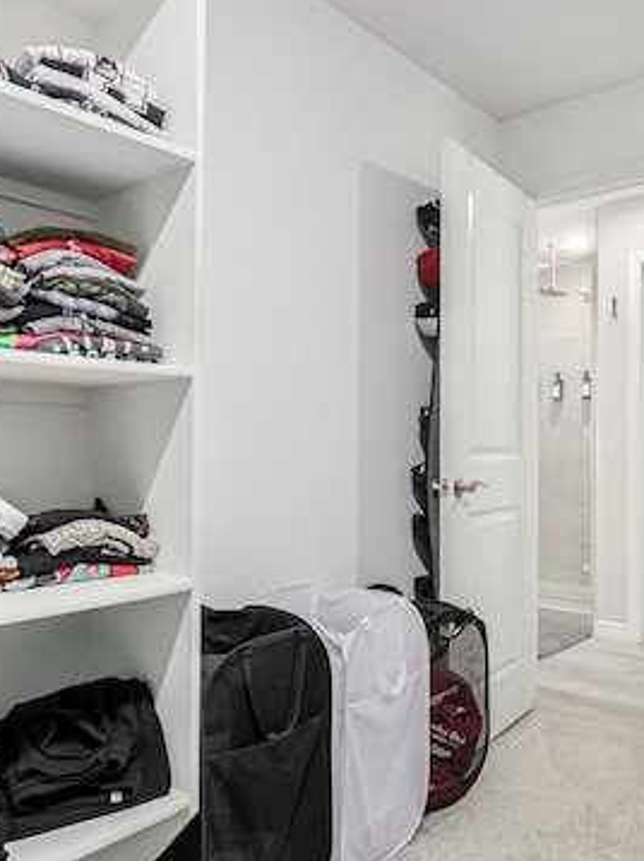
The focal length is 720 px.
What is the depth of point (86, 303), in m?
1.343
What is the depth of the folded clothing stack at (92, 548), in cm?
134.9
